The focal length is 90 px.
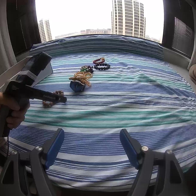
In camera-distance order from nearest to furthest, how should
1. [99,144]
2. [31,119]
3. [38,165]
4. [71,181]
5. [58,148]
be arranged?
1. [38,165]
2. [58,148]
3. [71,181]
4. [99,144]
5. [31,119]

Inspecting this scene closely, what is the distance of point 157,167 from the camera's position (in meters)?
0.13

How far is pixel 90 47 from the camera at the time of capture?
63.5 centimetres

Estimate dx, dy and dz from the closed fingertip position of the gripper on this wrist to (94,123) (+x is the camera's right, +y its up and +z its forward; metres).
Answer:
(0.000, -0.018, 0.093)

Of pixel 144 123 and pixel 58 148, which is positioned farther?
pixel 144 123

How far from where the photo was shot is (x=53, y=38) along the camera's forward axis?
2.334 ft

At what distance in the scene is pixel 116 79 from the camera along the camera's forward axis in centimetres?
36.1

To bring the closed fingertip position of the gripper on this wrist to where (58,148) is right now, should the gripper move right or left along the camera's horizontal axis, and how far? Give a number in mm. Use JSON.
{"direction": "left", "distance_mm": 37}

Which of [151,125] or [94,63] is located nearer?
[151,125]

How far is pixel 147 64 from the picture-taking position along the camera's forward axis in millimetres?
503

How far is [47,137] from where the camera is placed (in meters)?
0.19

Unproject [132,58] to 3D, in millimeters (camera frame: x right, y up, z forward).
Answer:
(237, 271, 557)

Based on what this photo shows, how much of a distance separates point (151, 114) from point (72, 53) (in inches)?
26.78

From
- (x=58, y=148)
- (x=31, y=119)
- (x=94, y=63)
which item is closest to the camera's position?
(x=58, y=148)

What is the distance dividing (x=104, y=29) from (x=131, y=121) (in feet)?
2.69

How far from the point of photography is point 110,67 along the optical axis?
1.437 feet

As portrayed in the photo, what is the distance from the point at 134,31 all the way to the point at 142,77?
630 mm

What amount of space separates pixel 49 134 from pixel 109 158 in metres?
0.15

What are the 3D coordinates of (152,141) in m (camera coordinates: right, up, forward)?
(0.132, -0.099, 0.176)

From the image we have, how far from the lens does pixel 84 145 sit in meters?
0.18

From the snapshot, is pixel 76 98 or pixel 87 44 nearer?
pixel 76 98

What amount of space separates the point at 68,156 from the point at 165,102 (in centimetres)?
33.9

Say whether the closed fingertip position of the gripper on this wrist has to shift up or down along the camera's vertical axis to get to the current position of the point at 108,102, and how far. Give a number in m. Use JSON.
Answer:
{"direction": "up", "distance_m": 0.033}

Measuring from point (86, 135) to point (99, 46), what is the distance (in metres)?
0.64

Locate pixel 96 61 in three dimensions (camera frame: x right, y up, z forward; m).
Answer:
(-0.006, 0.209, 0.504)

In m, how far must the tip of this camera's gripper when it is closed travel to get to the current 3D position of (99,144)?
0.08

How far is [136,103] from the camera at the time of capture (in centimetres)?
26.3
